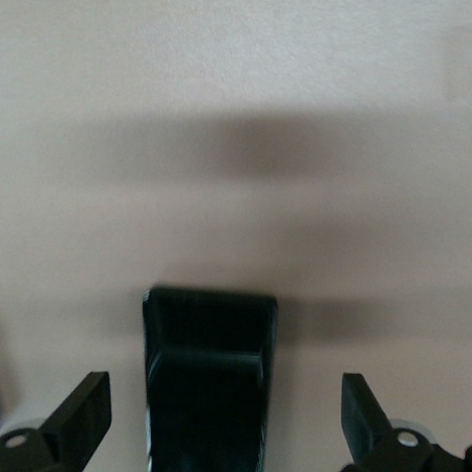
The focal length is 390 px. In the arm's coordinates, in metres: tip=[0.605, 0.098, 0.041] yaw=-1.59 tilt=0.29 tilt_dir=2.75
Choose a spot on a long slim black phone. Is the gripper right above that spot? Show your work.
Long slim black phone: at (210, 375)
Going straight down, the gripper lands at: (238, 331)
Offset right in the image: about -0.016 m
Offset up in the image: about -0.025 m
Image right, in the arm's axes = (cos(yaw), sin(yaw)) = (cos(-1.59), sin(-1.59)) = (-0.019, -1.000)
Image up, in the arm's axes = (-sin(yaw), cos(yaw)) = (1.000, -0.019)
Move = offset right * image right + offset up * image up = -0.016 * (-0.019, -1.000) + (-0.025) * (1.000, -0.019) = (-0.025, 0.016) m
Target = tip + move = (0.605, 0.098) + (-0.025, 0.016) = (0.580, 0.114) m
Length of the move = sqrt((-0.025)^2 + 0.016^2) = 0.030 m
Lined up (within 0.02 m)? 0.030 >= 0.02, so no
